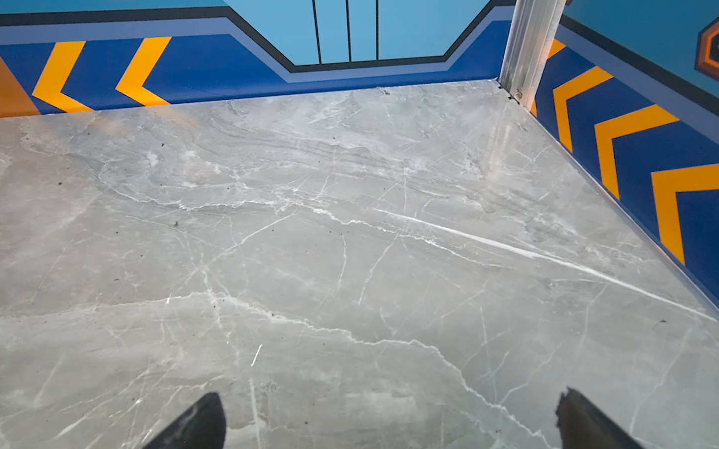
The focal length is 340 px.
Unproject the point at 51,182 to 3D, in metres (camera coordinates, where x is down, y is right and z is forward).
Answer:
(-0.033, -0.253, 0.306)

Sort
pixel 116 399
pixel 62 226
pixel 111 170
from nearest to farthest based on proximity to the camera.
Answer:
pixel 116 399 < pixel 62 226 < pixel 111 170

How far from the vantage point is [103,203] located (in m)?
0.285

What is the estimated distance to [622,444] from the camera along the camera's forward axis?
2.64 inches

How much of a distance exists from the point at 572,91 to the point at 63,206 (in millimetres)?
508

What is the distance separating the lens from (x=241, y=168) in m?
0.310

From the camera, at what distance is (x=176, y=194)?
29.0 centimetres

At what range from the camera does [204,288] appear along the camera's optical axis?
227 millimetres

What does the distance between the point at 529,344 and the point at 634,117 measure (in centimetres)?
25.7

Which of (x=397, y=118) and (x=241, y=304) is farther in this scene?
(x=397, y=118)

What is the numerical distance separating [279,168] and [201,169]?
0.220 feet

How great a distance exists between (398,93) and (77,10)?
33.5cm

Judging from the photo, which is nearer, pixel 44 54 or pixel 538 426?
pixel 538 426

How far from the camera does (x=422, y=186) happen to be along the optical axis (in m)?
0.284

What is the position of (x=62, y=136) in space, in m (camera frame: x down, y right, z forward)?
(-0.080, -0.284, 0.353)

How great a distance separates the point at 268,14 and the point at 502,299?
370 millimetres

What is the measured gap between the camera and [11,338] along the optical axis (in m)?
0.211

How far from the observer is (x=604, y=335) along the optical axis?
188 mm

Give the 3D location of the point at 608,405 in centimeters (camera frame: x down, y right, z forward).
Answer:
(8.8, 13.0, 16.4)

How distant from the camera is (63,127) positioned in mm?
364

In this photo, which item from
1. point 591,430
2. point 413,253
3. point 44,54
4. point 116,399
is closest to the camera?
point 591,430

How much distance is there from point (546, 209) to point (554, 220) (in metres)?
0.012

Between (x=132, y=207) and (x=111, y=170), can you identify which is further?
(x=111, y=170)
